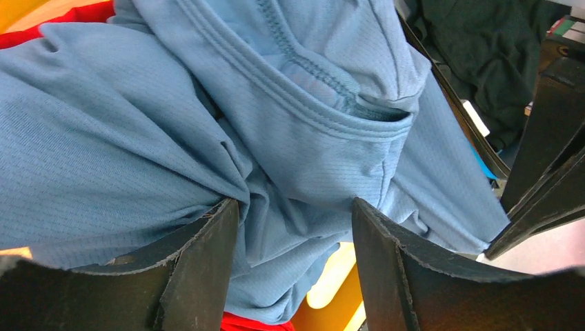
how far away is the spot at pixel (260, 52) from the camera in this shot
[centimetres] A rough figure will do. Return JSON.
=> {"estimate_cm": 13}
how far away is the spot at pixel (392, 57) from the camera in this shot
[centimetres] A rough figure will do. Return JSON.
=> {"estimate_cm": 13}
how far away is the spot at pixel (484, 116) from the camera in this shot
[centimetres] A rough figure will do. Return JSON.
=> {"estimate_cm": 41}
how far away is the spot at pixel (344, 184) from the camera in this shot
[centimetres] A rough figure will do. Return JSON.
=> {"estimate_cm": 14}
how far away is the spot at pixel (470, 91) from the camera in this shot
[centimetres] A rough figure will do. Return JSON.
=> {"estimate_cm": 41}
